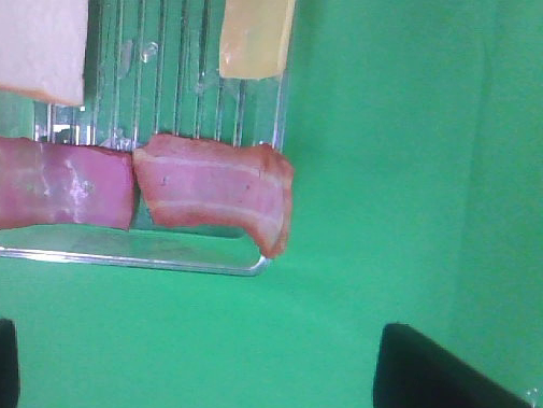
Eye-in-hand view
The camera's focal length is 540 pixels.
After a top-bottom mirror of this image, would the bacon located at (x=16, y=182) sit in the left or right half? Answer: left
If I push the tray located at (x=152, y=80) from its left side, will it move toward the centre or away from the centre of the photo? Answer: toward the centre
